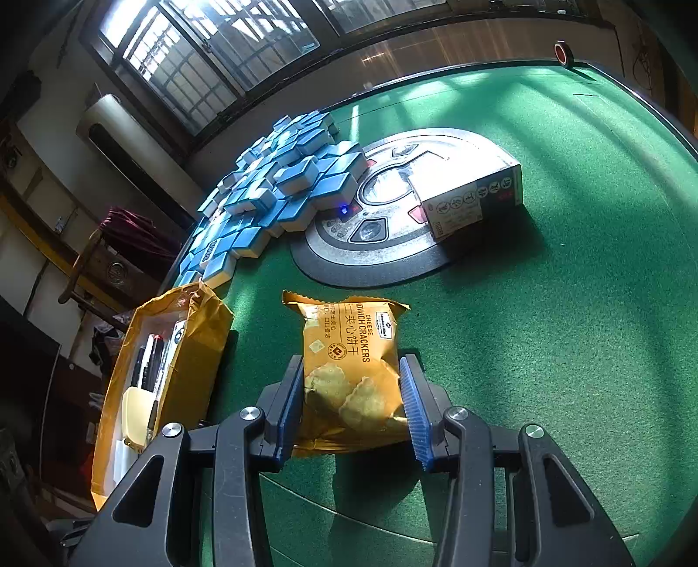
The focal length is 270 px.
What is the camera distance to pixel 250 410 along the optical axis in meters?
0.078

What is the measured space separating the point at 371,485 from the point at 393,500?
0.050 ft

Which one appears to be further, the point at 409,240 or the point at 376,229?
the point at 376,229

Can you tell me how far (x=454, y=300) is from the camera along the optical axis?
0.151 meters

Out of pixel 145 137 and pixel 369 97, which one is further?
pixel 145 137

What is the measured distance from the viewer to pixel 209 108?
1366 mm

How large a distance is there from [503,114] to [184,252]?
1.831 feet

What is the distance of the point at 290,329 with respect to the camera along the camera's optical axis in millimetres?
203

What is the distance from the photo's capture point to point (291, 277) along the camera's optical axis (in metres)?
0.237

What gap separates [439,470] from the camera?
0.064 metres

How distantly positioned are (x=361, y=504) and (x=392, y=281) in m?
0.140

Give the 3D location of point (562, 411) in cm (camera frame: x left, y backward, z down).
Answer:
(-10.1, -8.9, 5.5)

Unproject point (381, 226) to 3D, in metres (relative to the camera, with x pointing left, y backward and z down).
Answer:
(-0.025, -0.214, -0.057)

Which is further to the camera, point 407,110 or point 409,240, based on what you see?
point 407,110

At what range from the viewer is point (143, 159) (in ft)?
3.823

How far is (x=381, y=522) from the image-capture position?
3.95 inches

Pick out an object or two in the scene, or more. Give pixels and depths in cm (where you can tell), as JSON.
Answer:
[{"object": "small printed carton", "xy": [471, 192], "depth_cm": 15.1}, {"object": "red-and-black tape roll", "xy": [564, 52]}]

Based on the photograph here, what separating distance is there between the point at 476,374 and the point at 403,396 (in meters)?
0.046
